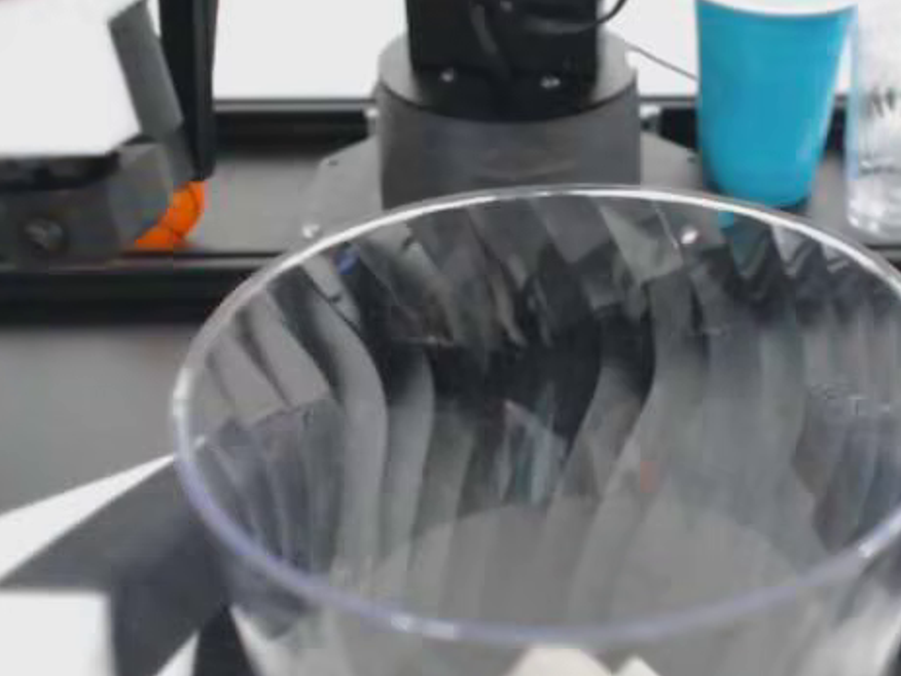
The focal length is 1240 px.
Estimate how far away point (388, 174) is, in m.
0.582
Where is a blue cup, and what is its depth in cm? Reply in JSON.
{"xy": [769, 55], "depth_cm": 60.4}
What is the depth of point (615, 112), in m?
0.557
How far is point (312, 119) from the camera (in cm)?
69.6
